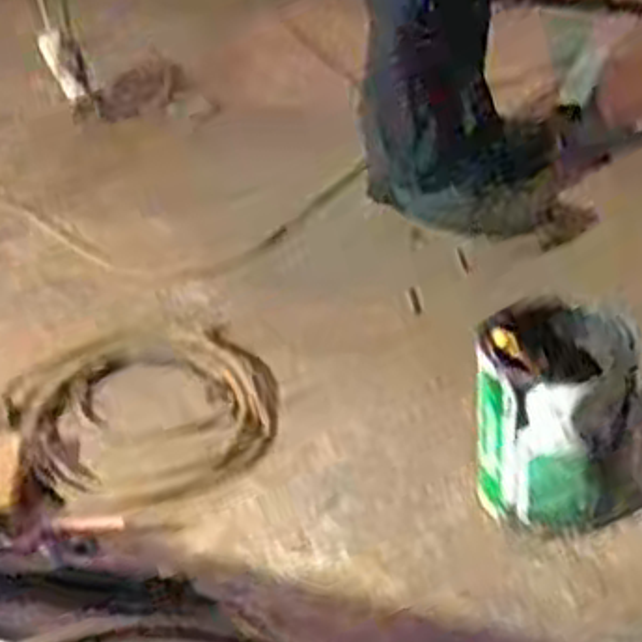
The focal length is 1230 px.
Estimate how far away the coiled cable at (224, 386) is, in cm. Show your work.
Edge pixels: (14, 443), (277, 389)
Real span ~ 32.1 cm
Apparent span = sqrt((277 - 14)**2 + (443 - 389)**2) = 268 px
Depth = focal length * real span / apparent span = 1230 * 32.1 / 268 = 147.3 cm
